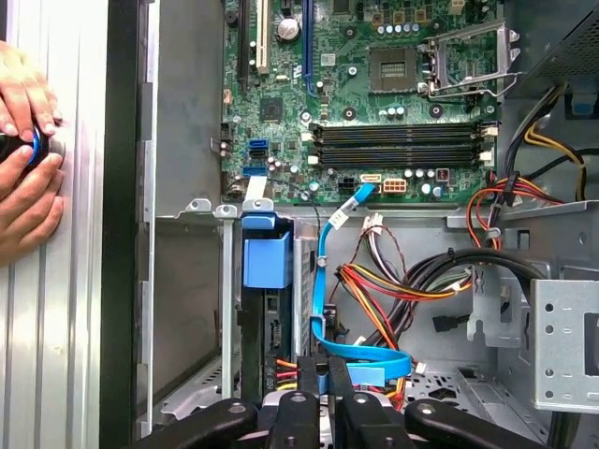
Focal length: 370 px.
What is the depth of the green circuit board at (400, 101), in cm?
32.9
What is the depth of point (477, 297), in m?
0.272
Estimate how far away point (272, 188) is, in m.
0.344
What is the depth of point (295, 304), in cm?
20.6
